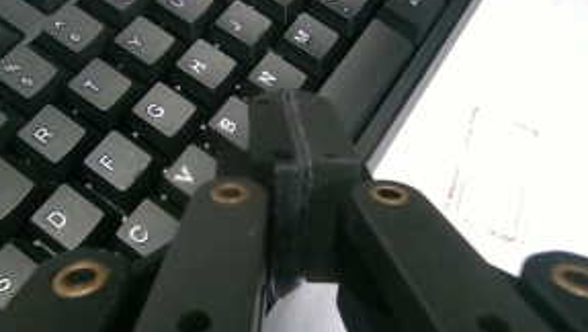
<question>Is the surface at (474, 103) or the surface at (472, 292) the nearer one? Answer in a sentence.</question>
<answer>The surface at (472, 292) is the nearer one.</answer>
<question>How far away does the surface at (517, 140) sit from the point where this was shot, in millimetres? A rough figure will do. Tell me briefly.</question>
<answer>Maybe 159 mm.</answer>
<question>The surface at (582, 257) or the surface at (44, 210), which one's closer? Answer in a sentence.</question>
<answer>Pretty sure it's the surface at (582, 257).</answer>
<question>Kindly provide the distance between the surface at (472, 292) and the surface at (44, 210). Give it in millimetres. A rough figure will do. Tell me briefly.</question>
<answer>About 97 mm, straight-line.</answer>
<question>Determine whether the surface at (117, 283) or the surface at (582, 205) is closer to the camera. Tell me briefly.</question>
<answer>The surface at (117, 283).</answer>
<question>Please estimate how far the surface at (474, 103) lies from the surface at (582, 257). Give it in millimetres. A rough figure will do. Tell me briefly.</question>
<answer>approx 101 mm</answer>
